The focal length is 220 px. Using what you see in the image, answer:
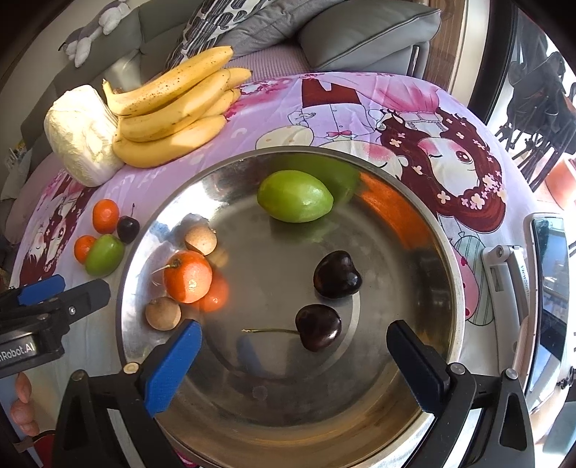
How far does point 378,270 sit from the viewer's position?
0.144 m

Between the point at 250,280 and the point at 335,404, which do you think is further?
the point at 250,280

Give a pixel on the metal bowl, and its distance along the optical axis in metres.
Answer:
(451, 290), 0.101 metres

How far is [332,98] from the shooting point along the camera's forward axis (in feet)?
0.875

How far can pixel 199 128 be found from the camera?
24.1cm

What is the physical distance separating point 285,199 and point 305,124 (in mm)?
134

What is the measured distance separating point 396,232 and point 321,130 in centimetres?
14.1

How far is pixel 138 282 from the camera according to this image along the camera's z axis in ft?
0.467

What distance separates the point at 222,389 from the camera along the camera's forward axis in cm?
11.8

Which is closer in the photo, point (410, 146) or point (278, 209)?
point (278, 209)

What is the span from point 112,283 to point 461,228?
0.329m

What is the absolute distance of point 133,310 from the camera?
130 mm

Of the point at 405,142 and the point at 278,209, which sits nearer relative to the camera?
the point at 278,209

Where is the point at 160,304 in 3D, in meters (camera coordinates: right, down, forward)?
(-0.090, 0.047, 0.133)

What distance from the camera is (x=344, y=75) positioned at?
0.313 meters

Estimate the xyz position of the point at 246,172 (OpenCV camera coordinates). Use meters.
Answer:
(-0.034, -0.052, 0.181)

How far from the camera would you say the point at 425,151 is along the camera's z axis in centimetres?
18.9

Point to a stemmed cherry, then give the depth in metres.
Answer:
(318, 327), 0.115 metres

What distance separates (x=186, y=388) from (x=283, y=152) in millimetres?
193
